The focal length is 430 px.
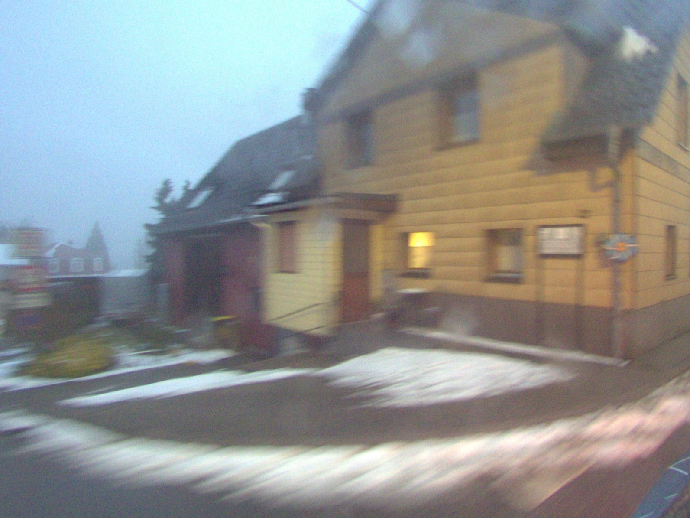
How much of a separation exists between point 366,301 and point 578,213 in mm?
4439

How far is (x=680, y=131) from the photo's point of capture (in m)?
8.36

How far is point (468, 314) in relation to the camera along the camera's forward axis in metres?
7.99

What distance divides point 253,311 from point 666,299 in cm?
1055

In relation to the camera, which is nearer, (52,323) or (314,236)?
(314,236)

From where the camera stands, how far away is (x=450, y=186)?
8.26 meters

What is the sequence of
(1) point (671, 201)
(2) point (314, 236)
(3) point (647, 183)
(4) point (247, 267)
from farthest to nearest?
(4) point (247, 267) > (2) point (314, 236) > (1) point (671, 201) > (3) point (647, 183)

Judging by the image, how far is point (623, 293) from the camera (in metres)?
6.14

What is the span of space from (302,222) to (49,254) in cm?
590

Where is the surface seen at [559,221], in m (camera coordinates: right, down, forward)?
(3.36, -0.57, 6.79)

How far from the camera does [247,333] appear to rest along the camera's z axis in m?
14.0

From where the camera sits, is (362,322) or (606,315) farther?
(362,322)

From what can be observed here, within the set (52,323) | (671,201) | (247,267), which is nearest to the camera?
(671,201)

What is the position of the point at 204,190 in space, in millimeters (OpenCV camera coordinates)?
(-6127, -2857, 18582)

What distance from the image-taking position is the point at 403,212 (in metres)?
9.09

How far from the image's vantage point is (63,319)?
9.83 meters

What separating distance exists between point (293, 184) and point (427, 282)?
4.48m

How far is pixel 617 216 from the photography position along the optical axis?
6207 millimetres

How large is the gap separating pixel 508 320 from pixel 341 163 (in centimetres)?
539

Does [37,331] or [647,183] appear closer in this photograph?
[647,183]

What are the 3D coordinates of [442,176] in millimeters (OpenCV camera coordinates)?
(1892, -1554, 8407)

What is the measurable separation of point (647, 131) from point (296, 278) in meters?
6.68

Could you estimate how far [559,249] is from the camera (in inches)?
265
